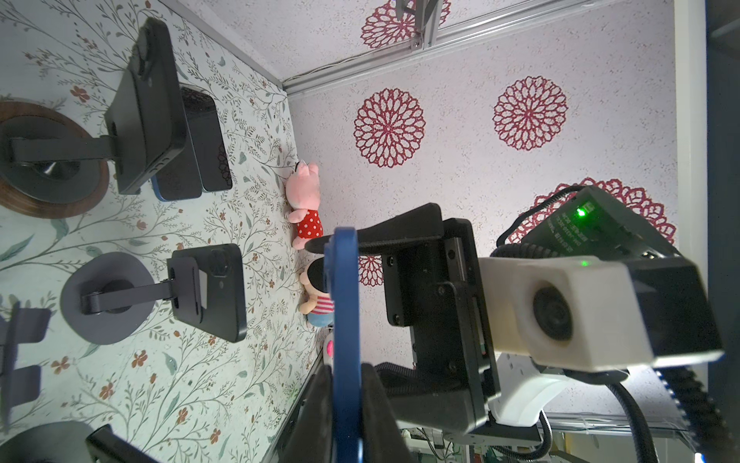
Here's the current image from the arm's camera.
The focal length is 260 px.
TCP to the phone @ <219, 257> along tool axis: 11 centimetres
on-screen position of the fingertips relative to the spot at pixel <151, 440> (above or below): above
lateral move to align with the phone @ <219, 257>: 10 centimetres to the left
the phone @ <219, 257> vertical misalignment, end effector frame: 2 centimetres down
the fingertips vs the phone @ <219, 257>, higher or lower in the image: lower
